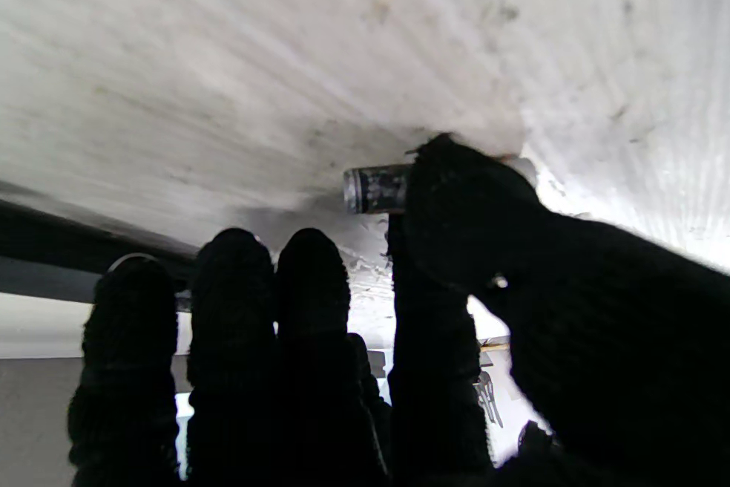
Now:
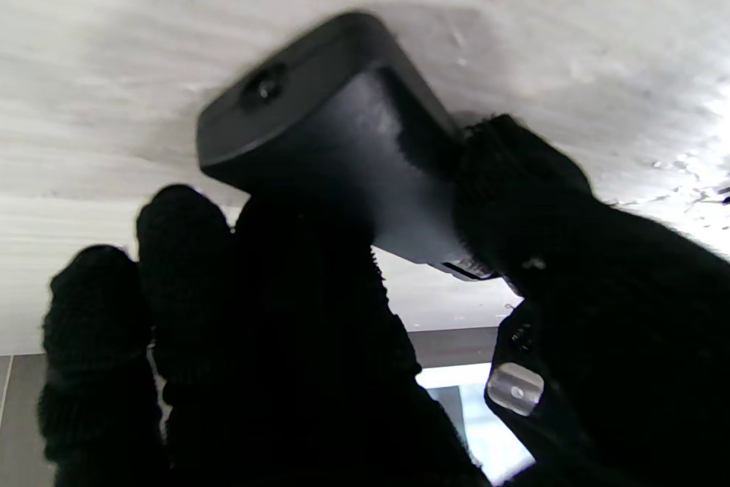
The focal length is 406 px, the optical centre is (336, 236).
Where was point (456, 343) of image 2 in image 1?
hidden
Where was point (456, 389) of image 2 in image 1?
hidden
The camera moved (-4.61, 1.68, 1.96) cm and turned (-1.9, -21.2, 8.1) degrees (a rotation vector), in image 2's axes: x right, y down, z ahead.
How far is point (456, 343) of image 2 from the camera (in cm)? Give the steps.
In image 1: hidden, so can't triangulate
Depth ≈ 57.1 cm
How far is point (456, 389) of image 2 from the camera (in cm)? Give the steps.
In image 1: hidden, so can't triangulate
Depth ≈ 56.7 cm
